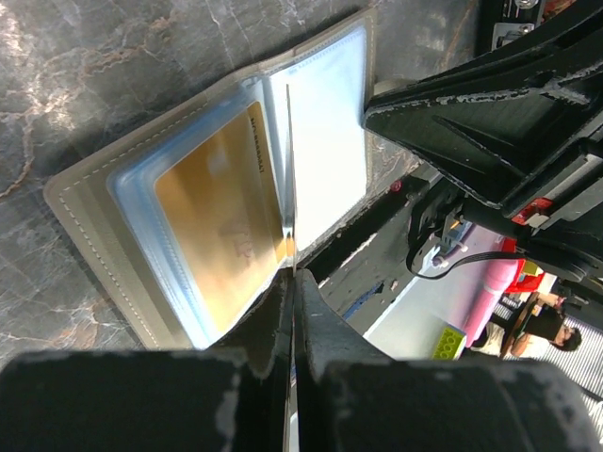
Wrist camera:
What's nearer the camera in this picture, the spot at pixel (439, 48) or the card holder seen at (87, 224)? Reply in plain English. the card holder seen at (87, 224)
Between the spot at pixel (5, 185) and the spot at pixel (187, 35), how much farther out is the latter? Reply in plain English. The spot at pixel (187, 35) is 0.8 inches farther back.
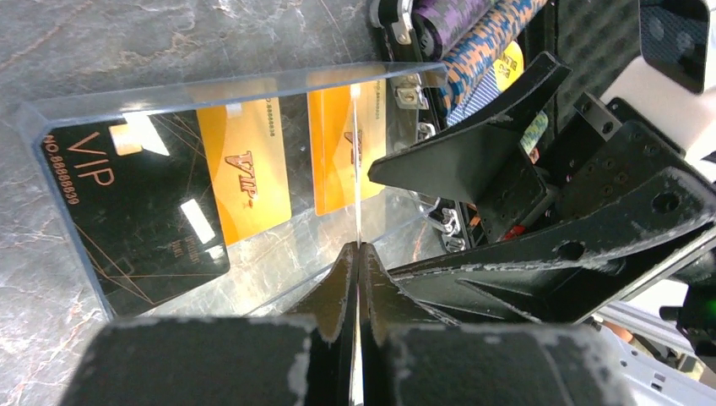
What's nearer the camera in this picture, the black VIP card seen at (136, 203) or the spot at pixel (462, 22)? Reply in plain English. the black VIP card seen at (136, 203)
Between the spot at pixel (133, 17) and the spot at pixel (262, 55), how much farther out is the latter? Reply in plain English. The spot at pixel (262, 55) is 1.8 inches farther back.
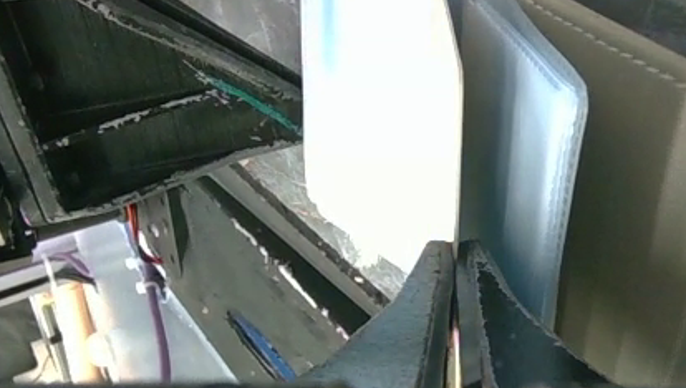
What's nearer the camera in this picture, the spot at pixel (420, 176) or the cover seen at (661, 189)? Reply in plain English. the cover seen at (661, 189)
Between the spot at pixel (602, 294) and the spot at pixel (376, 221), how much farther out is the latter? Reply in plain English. The spot at pixel (376, 221) is 2.7 inches farther back.
